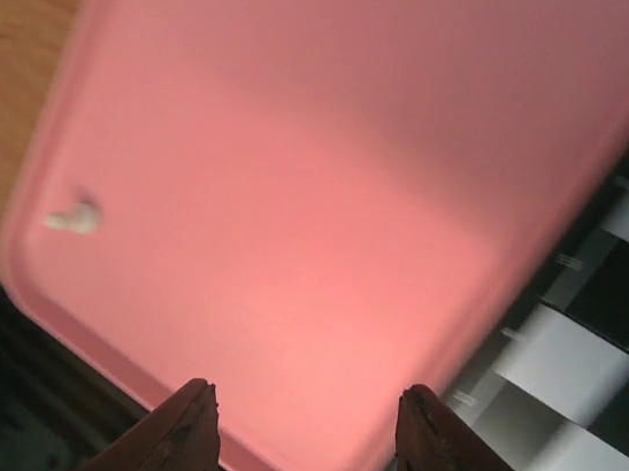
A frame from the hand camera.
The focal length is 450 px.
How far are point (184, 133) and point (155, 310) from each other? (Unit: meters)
0.088 m.
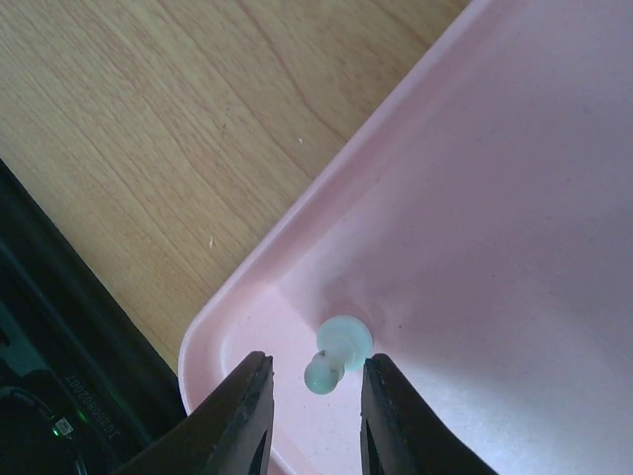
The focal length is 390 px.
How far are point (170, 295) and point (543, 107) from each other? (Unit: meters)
0.123 m.
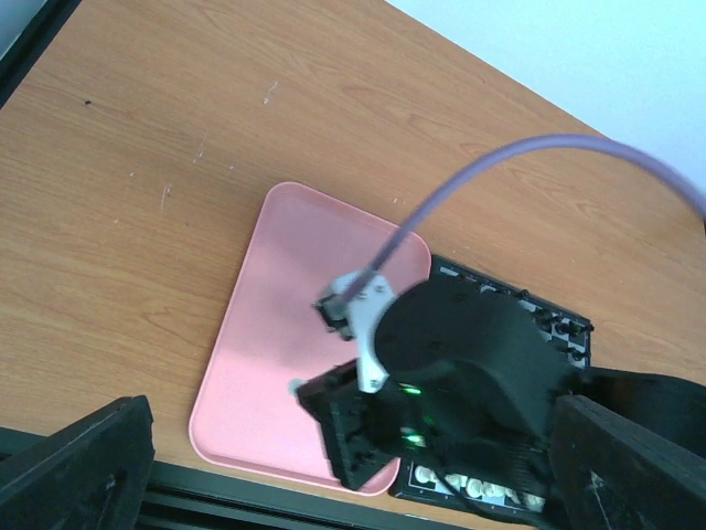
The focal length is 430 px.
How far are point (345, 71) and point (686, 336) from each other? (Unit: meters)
0.727 m.
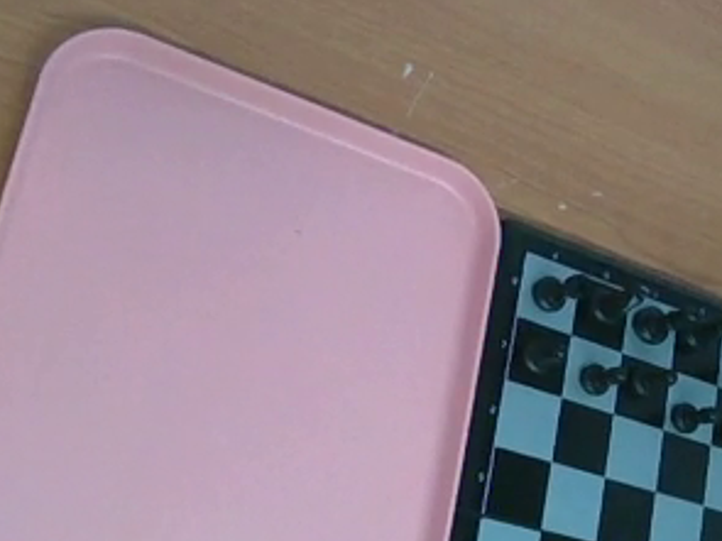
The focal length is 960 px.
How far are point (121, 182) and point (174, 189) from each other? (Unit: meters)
0.023 m.
